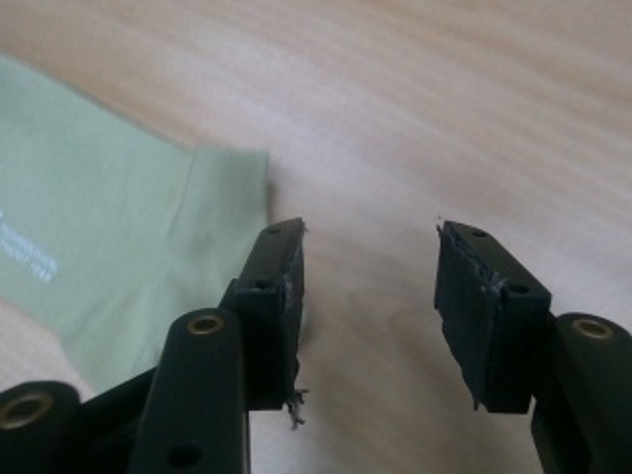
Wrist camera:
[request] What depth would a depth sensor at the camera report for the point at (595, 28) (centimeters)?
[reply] 17.1
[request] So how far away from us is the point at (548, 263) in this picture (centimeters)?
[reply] 14.3
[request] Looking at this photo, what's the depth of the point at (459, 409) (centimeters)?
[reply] 13.1
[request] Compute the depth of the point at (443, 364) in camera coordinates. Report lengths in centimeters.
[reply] 13.5
